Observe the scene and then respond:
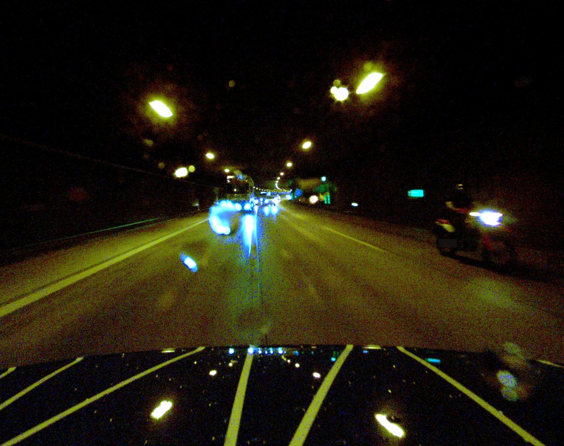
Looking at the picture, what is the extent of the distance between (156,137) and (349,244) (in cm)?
1028

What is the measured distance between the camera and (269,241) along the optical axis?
11.1 m

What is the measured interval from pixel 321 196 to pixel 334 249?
98.8 feet

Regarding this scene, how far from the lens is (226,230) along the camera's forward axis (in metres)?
14.7

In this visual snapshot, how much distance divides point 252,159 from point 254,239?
13979 mm

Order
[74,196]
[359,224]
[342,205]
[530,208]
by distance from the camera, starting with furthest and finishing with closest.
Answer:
[342,205], [359,224], [74,196], [530,208]

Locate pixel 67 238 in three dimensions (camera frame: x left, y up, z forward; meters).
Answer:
(8.55, -0.63, 10.74)

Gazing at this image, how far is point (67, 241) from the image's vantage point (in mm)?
10696

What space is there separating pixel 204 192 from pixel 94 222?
2743 cm

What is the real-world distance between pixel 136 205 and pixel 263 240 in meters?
10.7

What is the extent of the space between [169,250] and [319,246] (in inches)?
201

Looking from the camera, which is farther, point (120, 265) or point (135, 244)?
point (135, 244)

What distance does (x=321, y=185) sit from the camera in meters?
38.7

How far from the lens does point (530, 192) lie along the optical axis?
381 inches

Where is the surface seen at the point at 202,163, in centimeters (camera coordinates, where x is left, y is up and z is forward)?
(711, 527, 2463)

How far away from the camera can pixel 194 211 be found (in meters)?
33.1

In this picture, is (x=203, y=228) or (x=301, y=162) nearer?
(x=203, y=228)

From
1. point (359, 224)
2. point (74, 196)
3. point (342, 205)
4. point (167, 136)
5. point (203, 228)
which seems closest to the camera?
point (74, 196)

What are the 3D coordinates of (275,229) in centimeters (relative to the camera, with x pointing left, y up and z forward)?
(42, -30, 1561)

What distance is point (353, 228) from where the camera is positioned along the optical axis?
15.7 metres

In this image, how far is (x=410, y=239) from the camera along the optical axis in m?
8.85

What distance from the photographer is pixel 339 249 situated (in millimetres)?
9487

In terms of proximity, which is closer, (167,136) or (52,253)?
(52,253)
